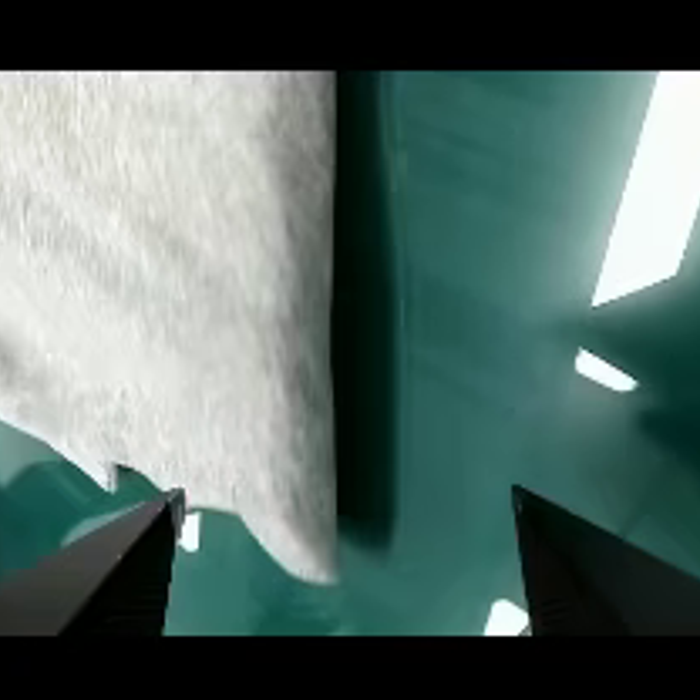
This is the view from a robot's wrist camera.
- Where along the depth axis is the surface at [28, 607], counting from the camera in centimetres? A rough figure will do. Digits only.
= 11
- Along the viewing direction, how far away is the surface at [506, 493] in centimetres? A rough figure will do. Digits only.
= 19
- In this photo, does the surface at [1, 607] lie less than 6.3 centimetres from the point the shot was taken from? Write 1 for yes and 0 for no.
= 0
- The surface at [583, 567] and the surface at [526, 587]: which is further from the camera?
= surface at [526, 587]
